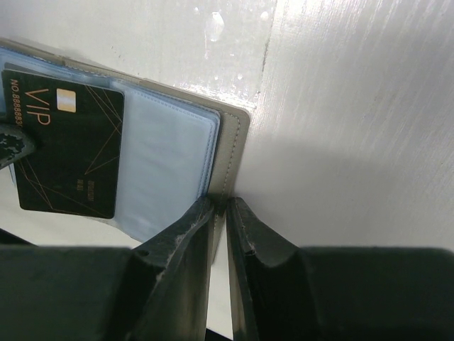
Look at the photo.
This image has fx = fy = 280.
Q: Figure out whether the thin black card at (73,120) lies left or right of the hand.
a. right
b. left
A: b. left
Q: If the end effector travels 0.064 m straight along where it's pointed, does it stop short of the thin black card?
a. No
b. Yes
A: a. No
